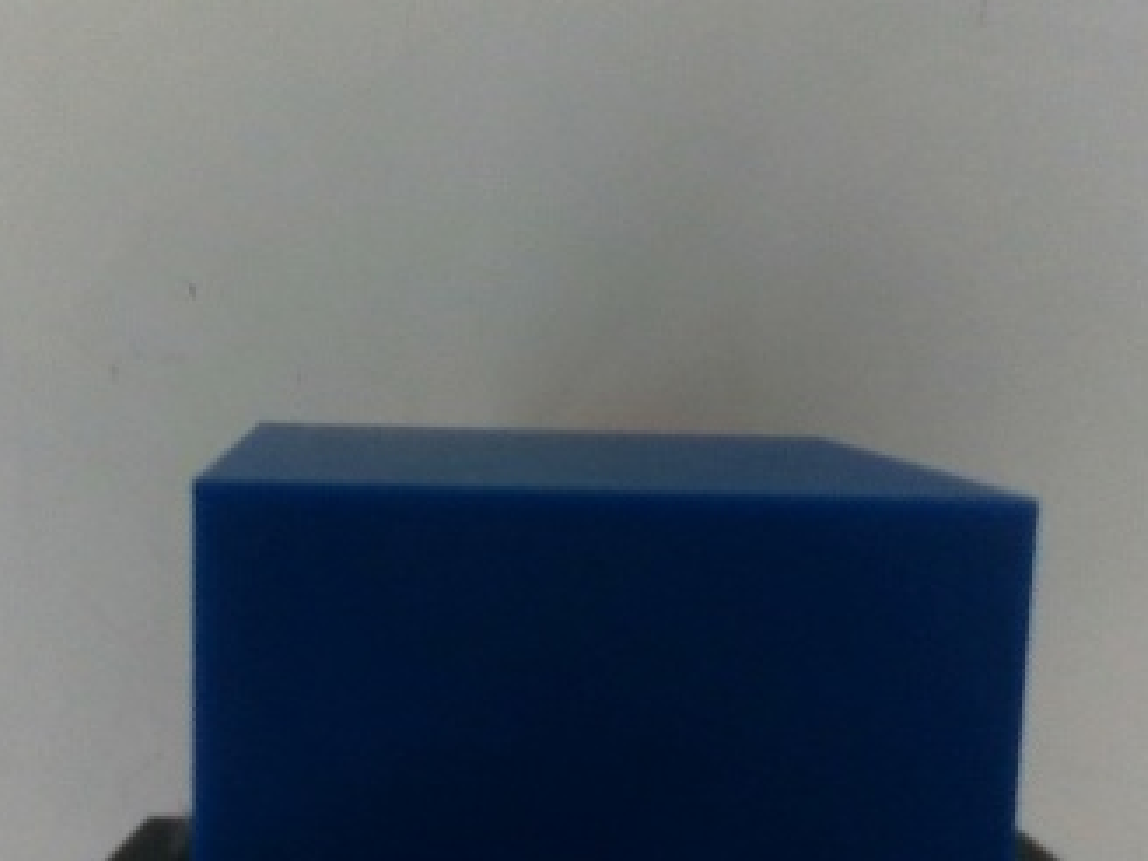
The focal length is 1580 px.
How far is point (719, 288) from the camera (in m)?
0.271
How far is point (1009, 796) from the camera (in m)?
0.106
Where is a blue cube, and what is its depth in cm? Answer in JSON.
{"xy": [610, 778], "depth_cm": 10.2}
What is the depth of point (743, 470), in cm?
12.5
